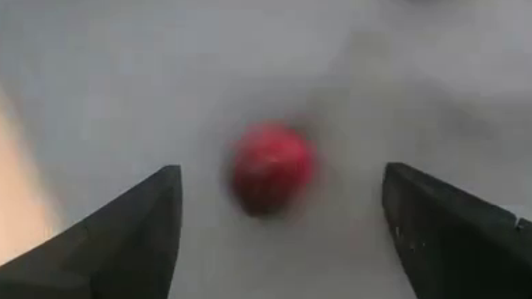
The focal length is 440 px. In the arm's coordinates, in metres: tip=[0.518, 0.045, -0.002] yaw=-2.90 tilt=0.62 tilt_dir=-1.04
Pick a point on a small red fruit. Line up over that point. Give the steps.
Small red fruit: at (270, 169)
Going straight down, the gripper lands at: (285, 179)
Error right in the picture ≈ -0.003 m
Error up in the picture ≈ 0.003 m
Picture right, in the arm's axes = (cos(yaw), sin(yaw)) = (cos(-2.90), sin(-2.90)) = (-0.971, -0.239)
Picture up, in the arm's axes = (-sin(yaw), cos(yaw)) = (0.239, -0.971)
Move = error right * picture right + error up * picture up = -0.003 * (-0.971, -0.239) + 0.003 * (0.239, -0.971) = (0.004, -0.002) m
New position = tip + move = (0.518, 0.045) + (0.004, -0.002) = (0.522, 0.043) m
Distance to move = sqrt(0.004^2 + (-0.002)^2) = 0.004 m
Lined up to begin with (within 0.02 m)? 0.004 < 0.02, so yes
